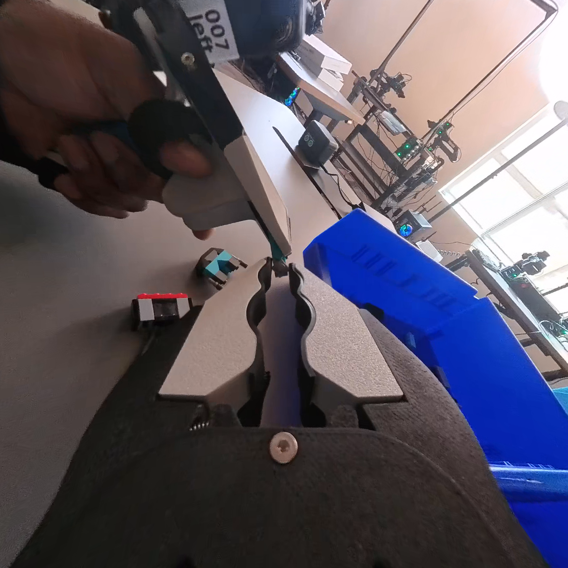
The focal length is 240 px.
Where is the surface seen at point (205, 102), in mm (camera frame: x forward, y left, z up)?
(115, 38, 88)

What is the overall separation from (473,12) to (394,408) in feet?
13.804

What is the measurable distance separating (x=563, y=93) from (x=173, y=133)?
403.2 cm

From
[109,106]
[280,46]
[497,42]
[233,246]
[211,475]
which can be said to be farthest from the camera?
[497,42]

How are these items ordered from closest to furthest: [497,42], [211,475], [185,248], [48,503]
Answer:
1. [211,475]
2. [48,503]
3. [185,248]
4. [497,42]

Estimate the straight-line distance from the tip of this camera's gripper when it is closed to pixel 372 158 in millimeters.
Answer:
3671

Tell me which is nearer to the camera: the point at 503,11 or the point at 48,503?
the point at 48,503

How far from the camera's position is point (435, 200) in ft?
10.496

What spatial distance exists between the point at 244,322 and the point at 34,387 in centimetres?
12.5

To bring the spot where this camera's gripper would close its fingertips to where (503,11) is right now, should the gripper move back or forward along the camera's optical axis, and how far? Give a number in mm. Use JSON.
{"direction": "forward", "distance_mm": 2205}

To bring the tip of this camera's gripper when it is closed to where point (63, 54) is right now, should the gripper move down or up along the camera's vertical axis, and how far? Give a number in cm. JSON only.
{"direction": "up", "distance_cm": 9.3}

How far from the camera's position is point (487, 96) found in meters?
2.666

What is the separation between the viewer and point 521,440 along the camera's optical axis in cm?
27.3

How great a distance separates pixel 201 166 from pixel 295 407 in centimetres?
18.8

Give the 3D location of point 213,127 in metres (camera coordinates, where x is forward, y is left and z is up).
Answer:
(0.118, 0.035, 0.078)

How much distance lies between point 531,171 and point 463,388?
3721 millimetres

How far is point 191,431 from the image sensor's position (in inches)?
2.22

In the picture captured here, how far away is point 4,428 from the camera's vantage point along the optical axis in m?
0.110

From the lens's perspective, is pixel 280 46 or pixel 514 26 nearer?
pixel 280 46

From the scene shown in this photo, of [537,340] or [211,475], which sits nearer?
[211,475]

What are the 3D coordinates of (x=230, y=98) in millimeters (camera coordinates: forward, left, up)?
(479, 107, 372)

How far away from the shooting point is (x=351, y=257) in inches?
11.24

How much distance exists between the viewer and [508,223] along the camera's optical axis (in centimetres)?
290.9

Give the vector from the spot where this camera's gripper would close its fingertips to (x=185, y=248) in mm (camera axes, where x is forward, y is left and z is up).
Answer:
(70, 91, 19)

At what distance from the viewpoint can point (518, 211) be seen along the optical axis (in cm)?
281.8

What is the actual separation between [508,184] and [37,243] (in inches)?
158.90

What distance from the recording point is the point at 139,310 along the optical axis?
0.155m
